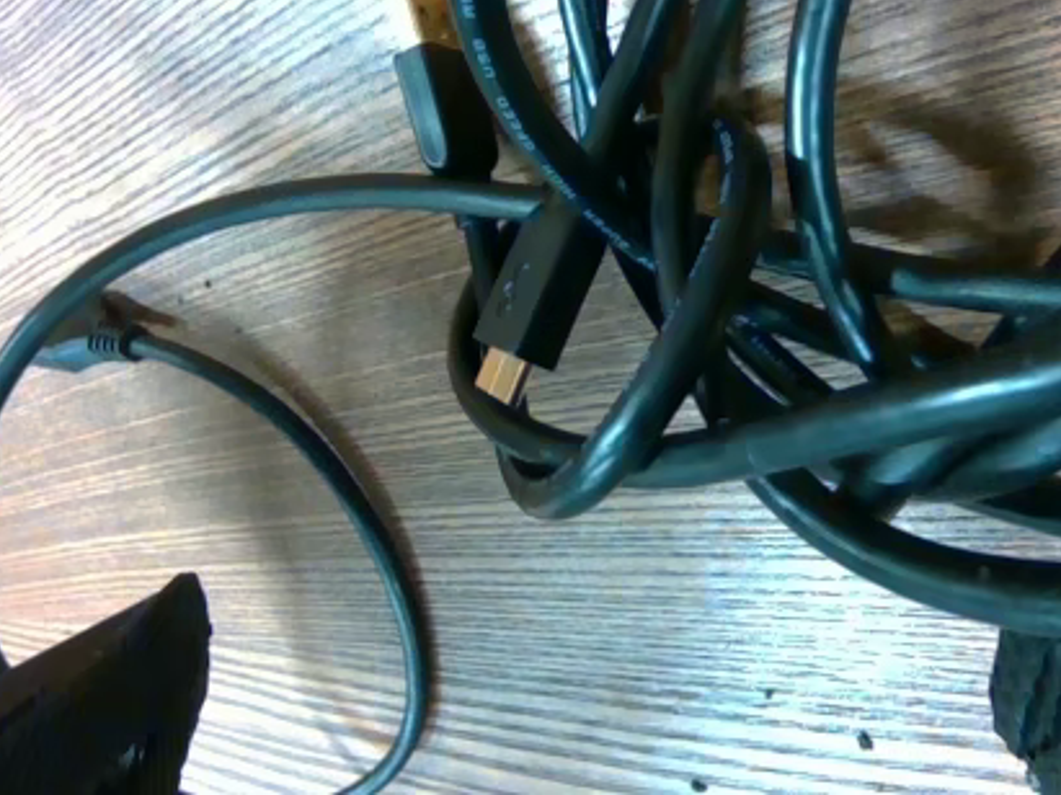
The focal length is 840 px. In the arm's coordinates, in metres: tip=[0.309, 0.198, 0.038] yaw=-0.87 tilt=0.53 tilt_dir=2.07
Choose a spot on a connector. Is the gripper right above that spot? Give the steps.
Connector: at (91, 339)
Where the gripper would land: (766, 458)
Error right in the picture ≈ -0.179 m
Error up in the picture ≈ -0.009 m (measured in the arm's xy plane; from this camera angle, the point appears above the landing spot)
Picture right, in the arm's axes = (cos(yaw), sin(yaw)) = (cos(-0.87), sin(-0.87)) = (0.645, -0.764)
Picture up, in the arm's axes = (-sin(yaw), cos(yaw)) = (0.764, 0.645)
Move = error right · picture right + error up · picture up = -0.179 · (0.645, -0.764) + (-0.009) · (0.764, 0.645) = (-0.122, 0.131) m
Target = tip + move = (0.309, 0.198) + (-0.122, 0.131) = (0.187, 0.329) m
Length of the move = √((-0.122)² + 0.131²) = 0.179 m
Lined up (within 0.02 m)? 0.179 ≥ 0.02, so no
